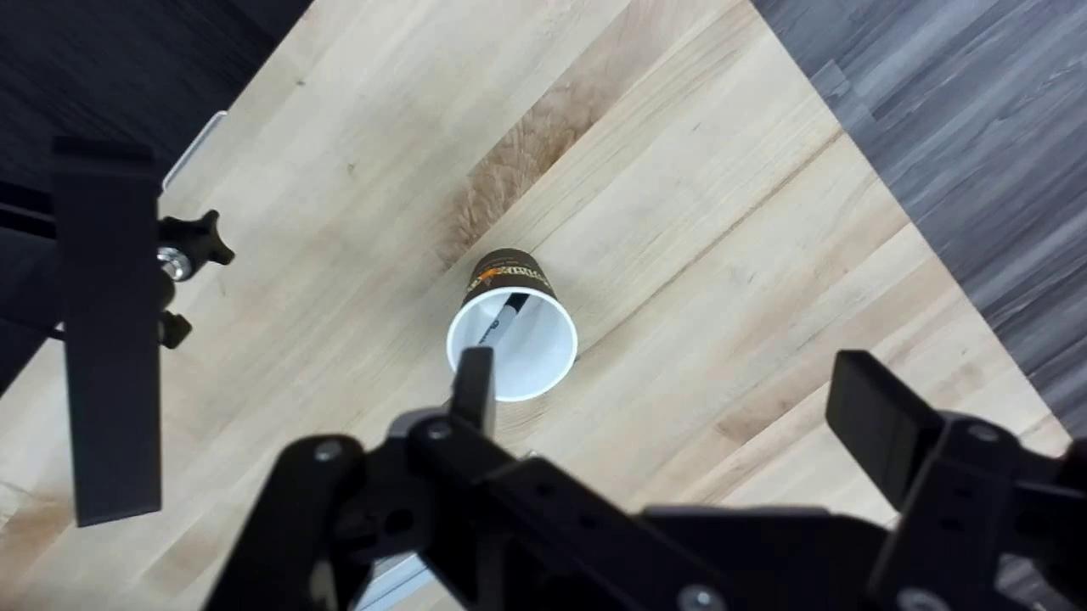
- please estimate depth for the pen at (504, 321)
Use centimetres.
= 45.7
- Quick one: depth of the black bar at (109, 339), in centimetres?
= 25.9
